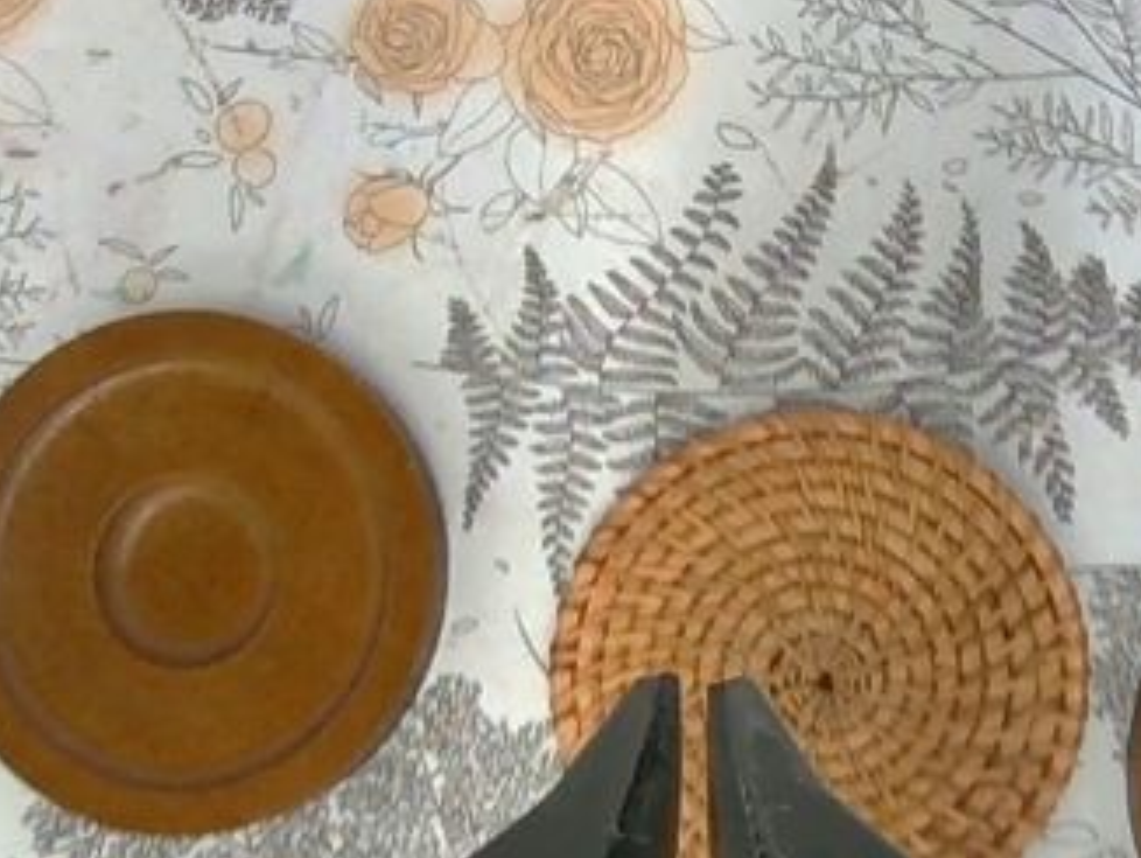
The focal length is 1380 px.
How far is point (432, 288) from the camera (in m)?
0.29
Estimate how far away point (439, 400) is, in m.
0.29
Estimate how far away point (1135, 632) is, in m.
0.27
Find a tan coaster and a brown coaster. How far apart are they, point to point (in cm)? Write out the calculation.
Tan coaster: pixel (838, 558), depth ≈ 27.5 cm
Brown coaster: pixel (190, 534), depth ≈ 28.7 cm
Offset across the image ≈ 13.5 cm
Depth offset = 28.7 - 27.5 = 1.2 cm
Straight-line distance = √(offset across the image² + depth offset²) = √(13.5² + 1.2²) = 13.6 cm
